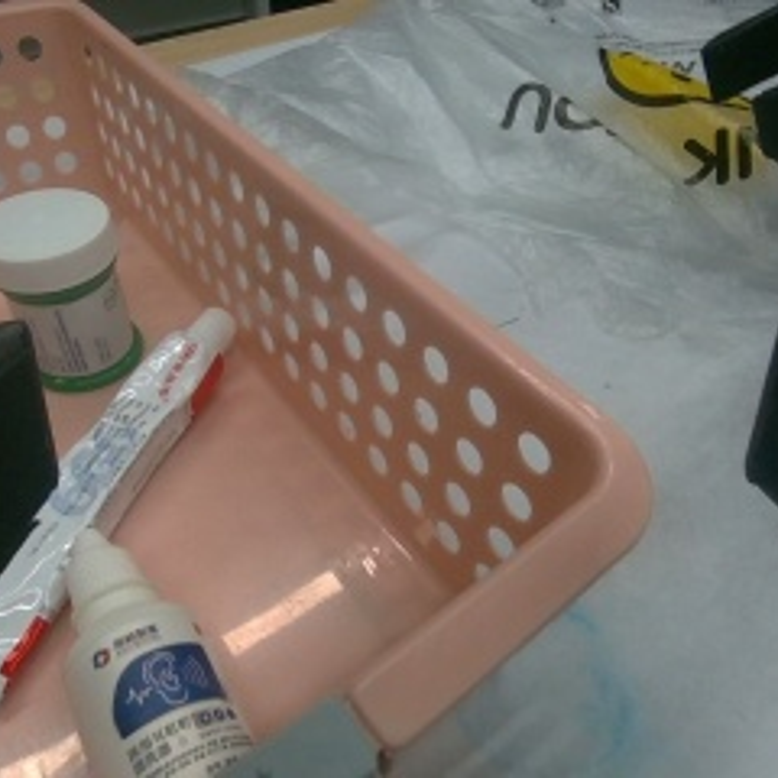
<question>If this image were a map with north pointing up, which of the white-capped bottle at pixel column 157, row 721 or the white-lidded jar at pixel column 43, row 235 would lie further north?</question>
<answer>the white-lidded jar</answer>
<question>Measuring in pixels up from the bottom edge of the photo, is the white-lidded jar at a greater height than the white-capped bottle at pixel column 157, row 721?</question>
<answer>yes</answer>
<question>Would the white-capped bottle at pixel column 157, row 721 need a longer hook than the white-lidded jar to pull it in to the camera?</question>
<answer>no</answer>
